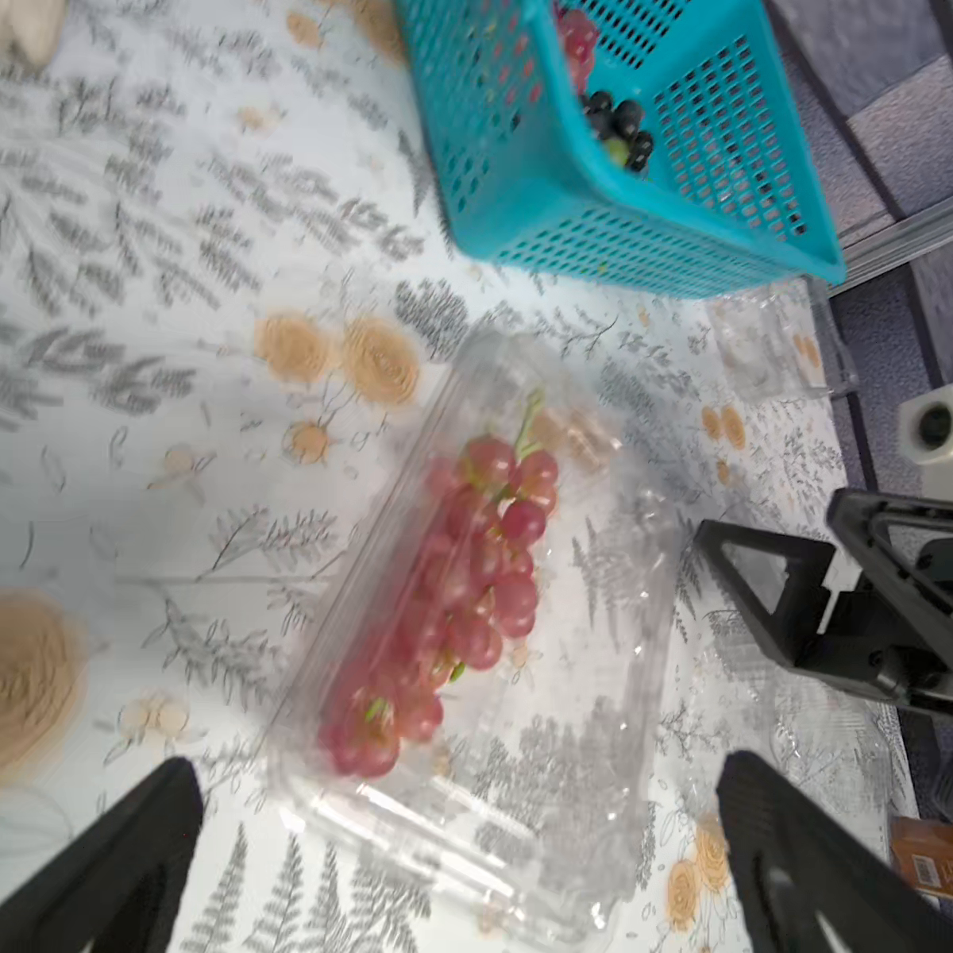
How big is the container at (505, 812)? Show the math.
Real span ≈ 25.9 cm
Opposite edges: (411, 876), (636, 454)
Span in pixels = sqrt((636 - 411)^2 + (876 - 454)^2) = 478 px
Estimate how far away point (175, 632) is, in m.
0.17
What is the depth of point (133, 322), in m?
0.19
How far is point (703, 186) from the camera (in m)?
0.46
